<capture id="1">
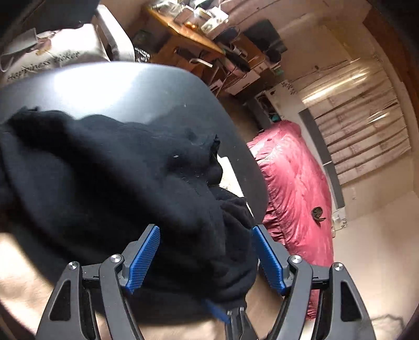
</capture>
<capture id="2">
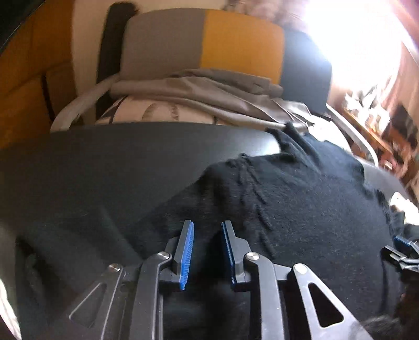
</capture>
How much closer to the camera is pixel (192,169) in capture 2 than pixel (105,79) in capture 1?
5.3 centimeters.
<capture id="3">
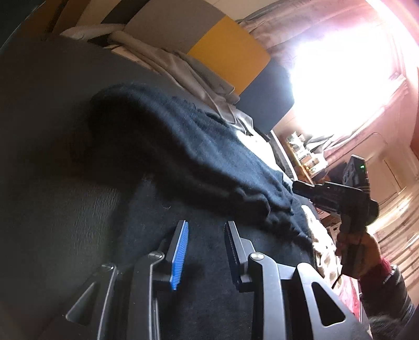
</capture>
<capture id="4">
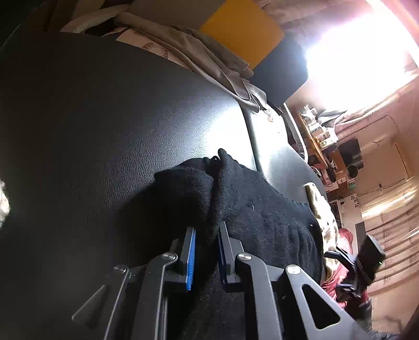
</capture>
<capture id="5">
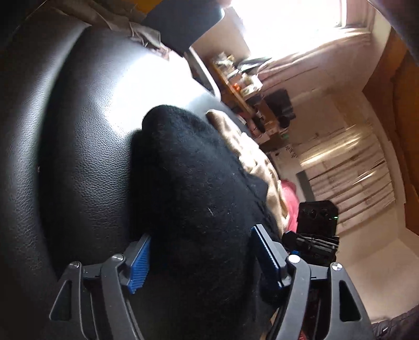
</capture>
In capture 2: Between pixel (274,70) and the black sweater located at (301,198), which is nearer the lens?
The black sweater located at (301,198).
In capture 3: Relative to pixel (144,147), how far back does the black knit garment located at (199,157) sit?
Approx. 3.0 centimeters.
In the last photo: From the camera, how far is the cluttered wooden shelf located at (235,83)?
Approx. 118.3 centimeters.
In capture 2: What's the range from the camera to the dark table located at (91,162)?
Approx. 16.7 centimeters.
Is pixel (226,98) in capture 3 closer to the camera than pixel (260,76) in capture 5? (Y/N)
Y.
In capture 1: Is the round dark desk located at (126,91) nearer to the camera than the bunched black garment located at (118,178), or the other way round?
The bunched black garment.
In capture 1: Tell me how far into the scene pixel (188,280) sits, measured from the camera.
Approx. 18.6 centimeters.
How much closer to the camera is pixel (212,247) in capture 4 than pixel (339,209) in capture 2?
3.9 centimeters.
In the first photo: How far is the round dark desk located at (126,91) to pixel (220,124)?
Approx. 27.0 centimeters.
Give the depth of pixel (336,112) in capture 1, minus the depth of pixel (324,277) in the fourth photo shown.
123.5 centimeters.
